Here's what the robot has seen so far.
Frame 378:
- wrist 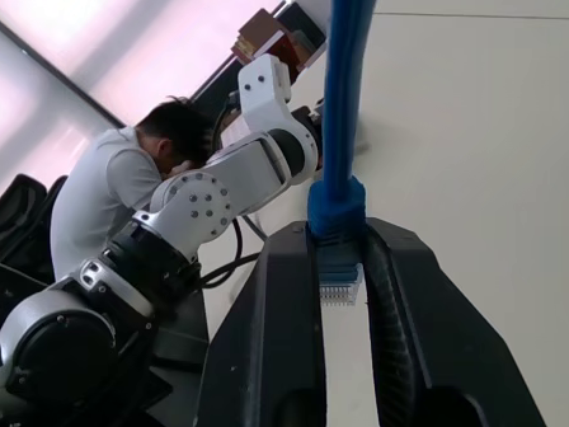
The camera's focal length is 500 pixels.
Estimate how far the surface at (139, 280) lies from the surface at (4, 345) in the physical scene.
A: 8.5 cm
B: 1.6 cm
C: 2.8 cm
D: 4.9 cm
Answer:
A
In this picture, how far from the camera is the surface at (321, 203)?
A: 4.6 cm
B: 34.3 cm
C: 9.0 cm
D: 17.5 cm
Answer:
C
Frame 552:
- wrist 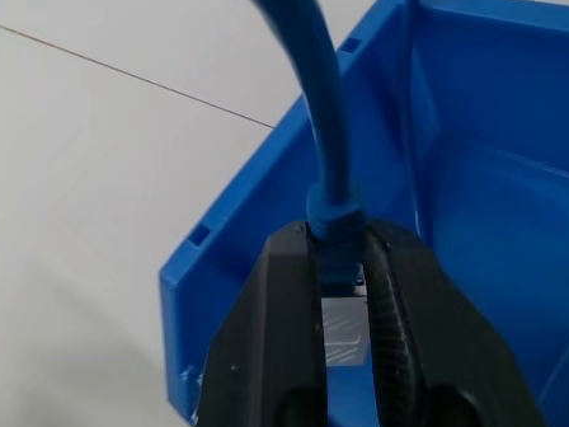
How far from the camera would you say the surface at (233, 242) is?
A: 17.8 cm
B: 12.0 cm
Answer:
A
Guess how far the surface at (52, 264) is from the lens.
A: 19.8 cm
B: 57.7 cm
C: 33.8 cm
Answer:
C
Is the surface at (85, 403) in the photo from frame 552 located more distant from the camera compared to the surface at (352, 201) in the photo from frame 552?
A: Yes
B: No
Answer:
A
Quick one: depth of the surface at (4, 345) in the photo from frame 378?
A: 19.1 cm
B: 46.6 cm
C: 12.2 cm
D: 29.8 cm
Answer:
D
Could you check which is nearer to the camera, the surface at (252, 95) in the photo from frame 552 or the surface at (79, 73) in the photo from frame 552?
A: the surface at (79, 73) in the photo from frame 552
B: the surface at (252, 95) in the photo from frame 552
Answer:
B
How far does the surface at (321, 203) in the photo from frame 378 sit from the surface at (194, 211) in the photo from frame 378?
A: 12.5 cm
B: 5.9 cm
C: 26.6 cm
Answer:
C
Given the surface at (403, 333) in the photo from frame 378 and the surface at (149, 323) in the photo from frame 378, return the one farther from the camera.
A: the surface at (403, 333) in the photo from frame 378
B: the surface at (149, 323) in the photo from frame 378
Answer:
B
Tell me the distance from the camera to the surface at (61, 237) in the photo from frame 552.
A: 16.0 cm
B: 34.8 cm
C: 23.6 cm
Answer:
B
